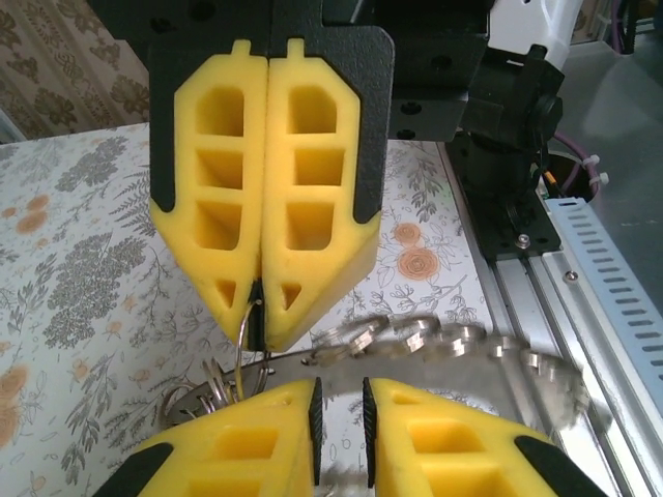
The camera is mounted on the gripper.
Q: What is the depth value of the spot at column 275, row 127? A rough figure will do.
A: About 3in
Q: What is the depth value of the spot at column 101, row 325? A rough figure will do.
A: About 16in
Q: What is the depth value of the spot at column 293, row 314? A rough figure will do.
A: About 3in
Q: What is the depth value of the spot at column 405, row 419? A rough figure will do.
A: About 3in
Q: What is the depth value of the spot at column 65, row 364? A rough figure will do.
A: About 15in
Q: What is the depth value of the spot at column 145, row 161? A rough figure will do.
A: About 23in
